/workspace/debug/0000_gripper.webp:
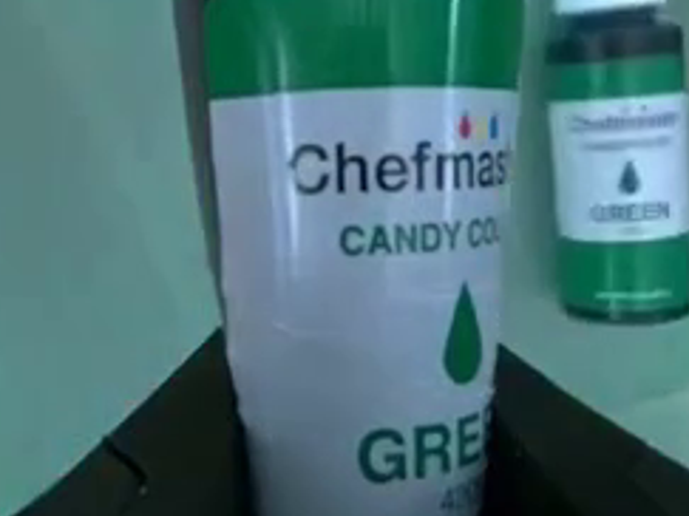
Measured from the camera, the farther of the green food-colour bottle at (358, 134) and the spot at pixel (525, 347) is the spot at pixel (525, 347).
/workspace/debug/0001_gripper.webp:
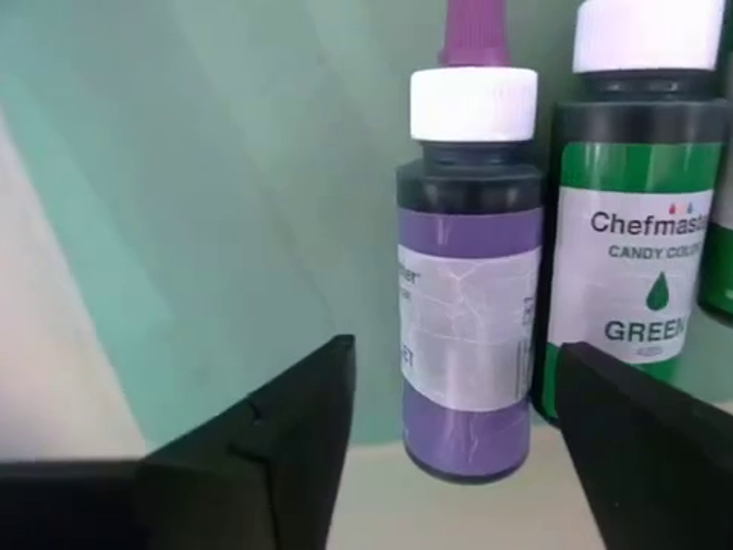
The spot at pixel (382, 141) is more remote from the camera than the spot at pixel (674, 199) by 4 centimeters.
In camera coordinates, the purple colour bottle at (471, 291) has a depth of 11 centimeters.
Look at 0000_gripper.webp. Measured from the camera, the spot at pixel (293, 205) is 8 centimeters away.
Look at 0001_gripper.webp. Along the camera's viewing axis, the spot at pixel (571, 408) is 9 centimeters out.
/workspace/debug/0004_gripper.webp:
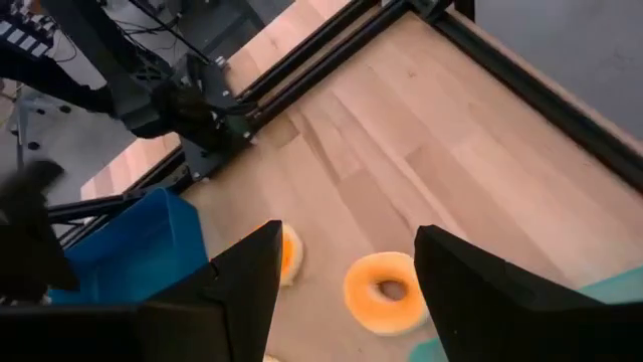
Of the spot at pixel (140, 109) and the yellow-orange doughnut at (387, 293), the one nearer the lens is the yellow-orange doughnut at (387, 293).
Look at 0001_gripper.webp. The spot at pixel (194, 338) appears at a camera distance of 17 centimeters.
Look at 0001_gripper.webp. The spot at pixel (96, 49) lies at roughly 14 centimeters from the camera.
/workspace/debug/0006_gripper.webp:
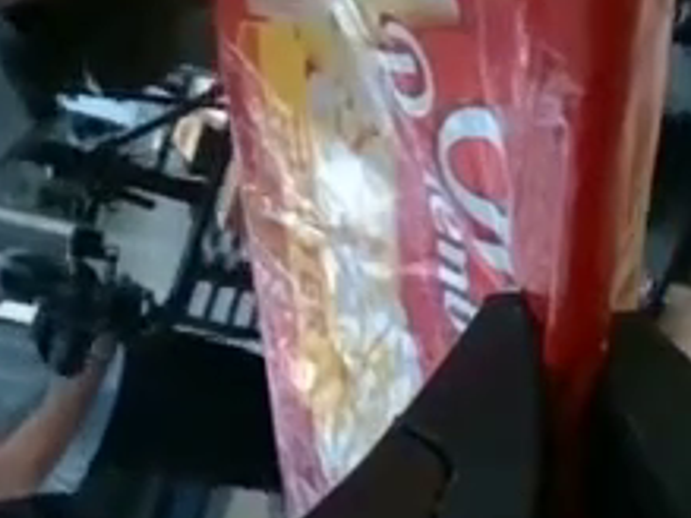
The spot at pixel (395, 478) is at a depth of 7 centimeters.
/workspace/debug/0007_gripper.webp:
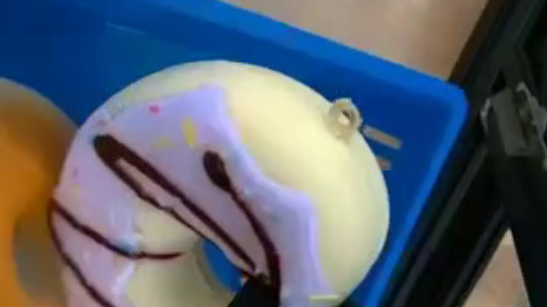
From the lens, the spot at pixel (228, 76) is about 9 centimeters away.
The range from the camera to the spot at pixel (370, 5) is 21 centimeters.
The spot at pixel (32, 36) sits 14 centimeters from the camera.
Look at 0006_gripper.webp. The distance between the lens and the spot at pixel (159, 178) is 196 centimeters.
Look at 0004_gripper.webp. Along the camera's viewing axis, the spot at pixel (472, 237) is 35 centimeters out.
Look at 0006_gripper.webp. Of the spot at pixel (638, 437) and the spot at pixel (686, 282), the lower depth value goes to the spot at pixel (638, 437).
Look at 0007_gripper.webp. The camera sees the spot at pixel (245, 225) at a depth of 9 centimeters.
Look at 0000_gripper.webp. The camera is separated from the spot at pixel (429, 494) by 8 centimeters.
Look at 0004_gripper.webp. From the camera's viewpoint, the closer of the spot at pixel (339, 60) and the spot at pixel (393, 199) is the spot at pixel (393, 199).
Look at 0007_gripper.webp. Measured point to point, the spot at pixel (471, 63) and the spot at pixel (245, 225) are 18 centimeters apart.
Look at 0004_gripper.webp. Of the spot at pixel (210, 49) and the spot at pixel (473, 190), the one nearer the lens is the spot at pixel (473, 190).
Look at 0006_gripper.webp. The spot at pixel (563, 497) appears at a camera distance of 9 centimeters.
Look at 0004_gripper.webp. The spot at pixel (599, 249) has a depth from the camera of 30 centimeters.
